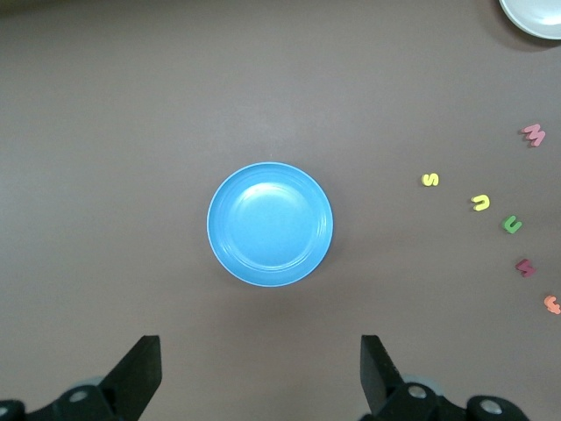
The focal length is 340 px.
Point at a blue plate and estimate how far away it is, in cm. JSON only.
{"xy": [269, 219], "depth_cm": 55.0}
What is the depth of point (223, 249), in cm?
54.4
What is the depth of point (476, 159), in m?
0.545
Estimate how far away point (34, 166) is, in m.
0.552
